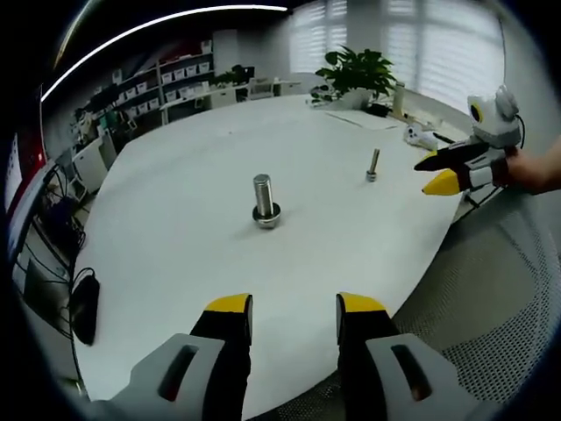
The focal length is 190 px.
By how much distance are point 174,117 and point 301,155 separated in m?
5.07

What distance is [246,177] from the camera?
0.33 metres

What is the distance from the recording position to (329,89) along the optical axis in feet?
2.49

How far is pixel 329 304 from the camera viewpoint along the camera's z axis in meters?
0.17

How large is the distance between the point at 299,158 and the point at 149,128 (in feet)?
17.55

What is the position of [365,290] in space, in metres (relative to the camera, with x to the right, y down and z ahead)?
(0.081, 0.083, 0.177)

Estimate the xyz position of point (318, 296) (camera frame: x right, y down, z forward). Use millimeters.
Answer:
(29, 84, 176)

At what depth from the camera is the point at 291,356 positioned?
0.13 meters

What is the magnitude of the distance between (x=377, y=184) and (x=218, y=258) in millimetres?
289

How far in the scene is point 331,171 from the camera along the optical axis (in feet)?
1.13

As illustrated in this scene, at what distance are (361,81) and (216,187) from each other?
88.8cm

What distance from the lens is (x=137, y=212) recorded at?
271mm

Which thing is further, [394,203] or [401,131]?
[401,131]

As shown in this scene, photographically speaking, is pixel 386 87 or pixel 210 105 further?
pixel 210 105

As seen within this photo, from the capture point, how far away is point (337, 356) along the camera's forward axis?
0.13m

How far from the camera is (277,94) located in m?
2.80

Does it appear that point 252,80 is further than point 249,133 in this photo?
Yes

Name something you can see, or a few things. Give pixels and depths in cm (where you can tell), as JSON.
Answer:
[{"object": "round white table", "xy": [175, 175], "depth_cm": 35.7}, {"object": "thick upright threaded stud", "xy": [265, 200], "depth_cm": 21.8}, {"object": "thinner stud", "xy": [373, 165], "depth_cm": 30.9}, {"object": "washer", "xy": [266, 218], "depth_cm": 23.0}, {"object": "potted plant", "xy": [355, 72], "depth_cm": 68.5}, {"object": "grey mesh chair", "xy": [491, 298]}]
